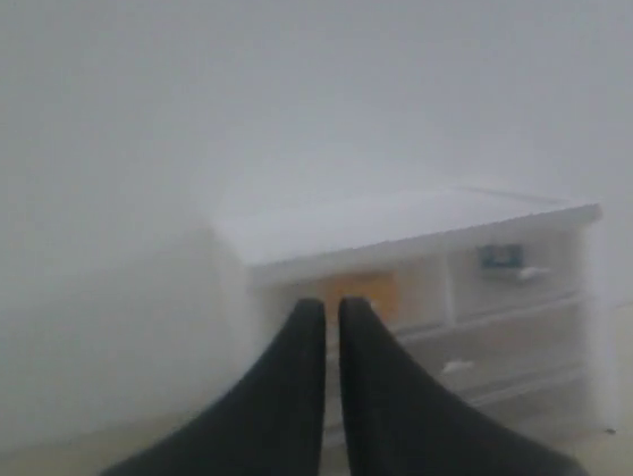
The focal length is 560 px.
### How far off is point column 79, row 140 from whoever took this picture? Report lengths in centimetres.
Approximately 54.2 centimetres.

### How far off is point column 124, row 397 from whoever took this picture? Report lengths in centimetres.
Approximately 64.2 centimetres.

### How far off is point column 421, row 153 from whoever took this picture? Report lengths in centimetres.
Approximately 63.7 centimetres.

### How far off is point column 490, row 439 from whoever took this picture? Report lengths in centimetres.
Approximately 6.7 centimetres.

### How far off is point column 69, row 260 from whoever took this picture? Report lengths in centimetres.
Approximately 56.8 centimetres.

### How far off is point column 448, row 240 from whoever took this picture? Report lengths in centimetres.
Approximately 49.1 centimetres.

